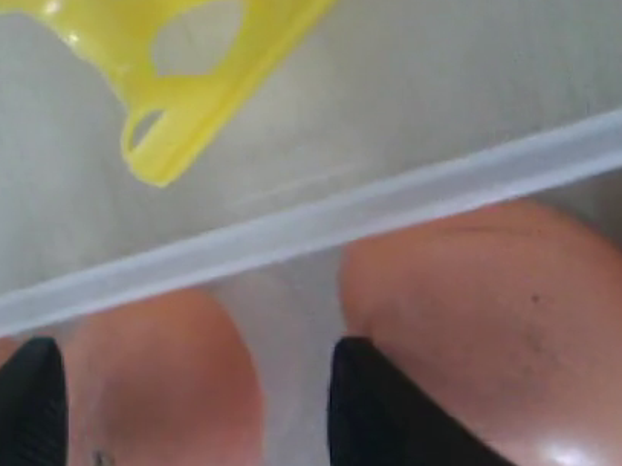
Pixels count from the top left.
The planar move that aligns the end effector with the brown egg seen at (x=537, y=335) is 1.9in right and 0.6in up.
